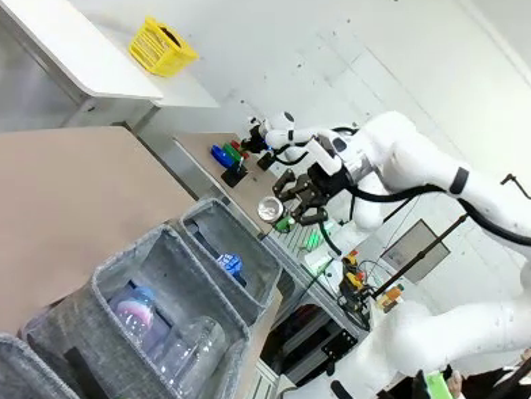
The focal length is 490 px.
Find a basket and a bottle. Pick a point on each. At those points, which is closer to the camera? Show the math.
Basket: pixel (159, 48), depth ≈ 207.7 cm
Bottle: pixel (134, 310), depth ≈ 68.1 cm
Comparison: 68.1 < 207.7
Closer: bottle
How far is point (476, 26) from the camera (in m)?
2.852
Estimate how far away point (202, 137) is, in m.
2.362
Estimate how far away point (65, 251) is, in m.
0.666
